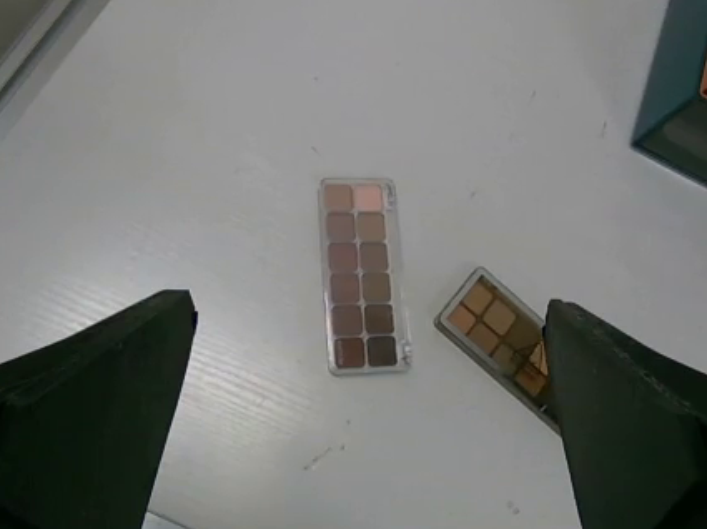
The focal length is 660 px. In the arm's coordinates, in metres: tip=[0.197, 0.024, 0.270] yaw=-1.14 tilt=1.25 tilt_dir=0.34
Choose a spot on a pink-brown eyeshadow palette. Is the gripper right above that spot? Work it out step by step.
Pink-brown eyeshadow palette: pixel (366, 331)
Going straight down, the gripper lands at: (265, 414)
Gap right in the picture ≈ 0.060 m
Gap up in the picture ≈ 0.053 m
Picture right, in the arm's axes = (cos(yaw), sin(yaw)) = (cos(-1.14), sin(-1.14)) = (0.418, -0.909)
Picture up, in the arm's axes = (-sin(yaw), cos(yaw)) = (0.909, 0.418)
Move = gap right · picture right + gap up · picture up = 0.060 · (0.418, -0.909) + 0.053 · (0.909, 0.418) = (0.073, -0.032) m
New position = tip + move = (0.197, 0.024) + (0.073, -0.032) = (0.270, -0.008) m
Length of the move = √(0.073² + (-0.032)²) = 0.080 m
Lined up (within 0.02 m)? 0.080 ≥ 0.02, so no
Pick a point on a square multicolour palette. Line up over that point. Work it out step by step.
Square multicolour palette: pixel (484, 320)
Going straight down, the gripper lands at: (265, 414)
Gap right in the picture ≈ 0.139 m
Gap up in the picture ≈ 0.066 m
Picture right, in the arm's axes = (cos(yaw), sin(yaw)) = (cos(-1.14), sin(-1.14)) = (0.418, -0.909)
Picture up, in the arm's axes = (-sin(yaw), cos(yaw)) = (0.909, 0.418)
Move = gap right · picture right + gap up · picture up = 0.139 · (0.418, -0.909) + 0.066 · (0.909, 0.418) = (0.118, -0.099) m
New position = tip + move = (0.197, 0.024) + (0.118, -0.099) = (0.315, -0.075) m
Length of the move = √(0.118² + (-0.099)²) = 0.154 m
Lined up before the move (within 0.02 m)? 0.154 ≥ 0.02, so no
